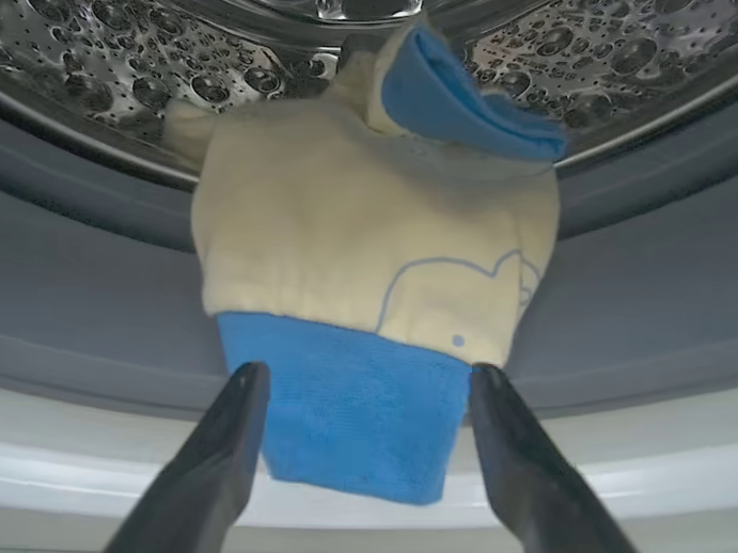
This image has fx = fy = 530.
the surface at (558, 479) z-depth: 7.2 cm
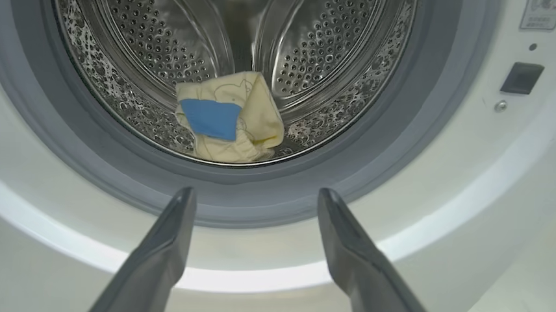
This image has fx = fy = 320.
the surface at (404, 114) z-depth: 25.2 cm
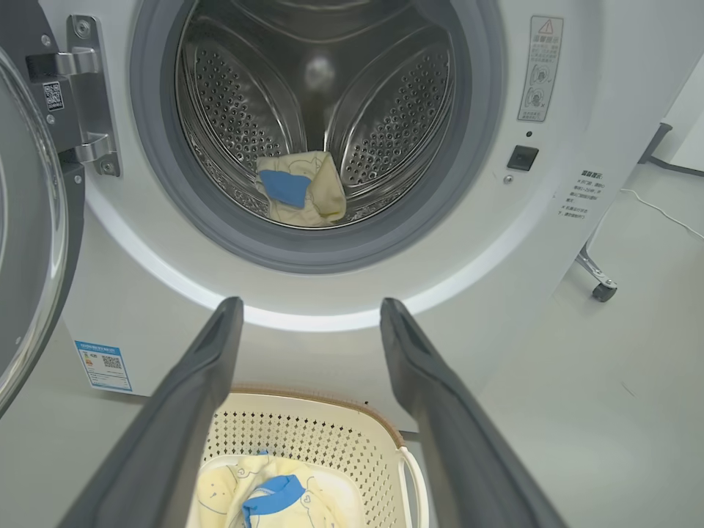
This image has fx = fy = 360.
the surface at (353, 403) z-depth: 49.8 cm
